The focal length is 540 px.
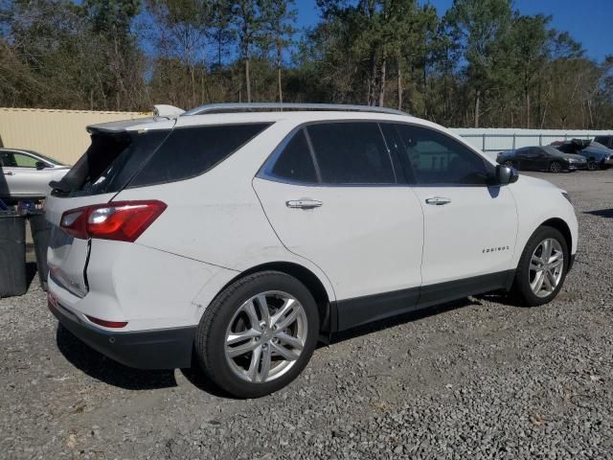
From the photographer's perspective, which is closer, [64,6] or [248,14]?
[64,6]

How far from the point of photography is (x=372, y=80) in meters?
38.3

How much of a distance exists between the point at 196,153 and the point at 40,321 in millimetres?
2715

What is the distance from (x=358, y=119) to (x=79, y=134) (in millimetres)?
18814

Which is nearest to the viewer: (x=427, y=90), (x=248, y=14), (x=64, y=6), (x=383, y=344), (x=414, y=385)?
(x=414, y=385)

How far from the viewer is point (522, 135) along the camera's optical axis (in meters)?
38.6

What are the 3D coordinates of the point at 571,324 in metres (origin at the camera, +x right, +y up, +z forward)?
(2.26, -0.81, 4.65)

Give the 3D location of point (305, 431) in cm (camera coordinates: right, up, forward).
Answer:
(-1, -113, 304)

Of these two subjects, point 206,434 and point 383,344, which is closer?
point 206,434

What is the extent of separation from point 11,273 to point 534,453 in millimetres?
5079

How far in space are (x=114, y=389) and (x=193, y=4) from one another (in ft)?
114

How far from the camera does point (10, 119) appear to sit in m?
18.7

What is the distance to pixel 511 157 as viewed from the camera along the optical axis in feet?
93.1

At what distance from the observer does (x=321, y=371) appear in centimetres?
379

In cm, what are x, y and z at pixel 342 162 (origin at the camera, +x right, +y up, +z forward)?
(25, 46, 372)

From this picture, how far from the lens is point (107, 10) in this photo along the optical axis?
31.5 m

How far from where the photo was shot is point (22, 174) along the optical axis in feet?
47.5

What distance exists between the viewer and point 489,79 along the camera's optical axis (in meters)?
50.7

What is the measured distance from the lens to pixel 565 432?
9.78 ft

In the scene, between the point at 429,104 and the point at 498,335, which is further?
the point at 429,104

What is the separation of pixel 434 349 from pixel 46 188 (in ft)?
43.4

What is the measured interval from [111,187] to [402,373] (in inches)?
88.6

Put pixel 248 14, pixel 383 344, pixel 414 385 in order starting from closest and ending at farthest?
pixel 414 385
pixel 383 344
pixel 248 14
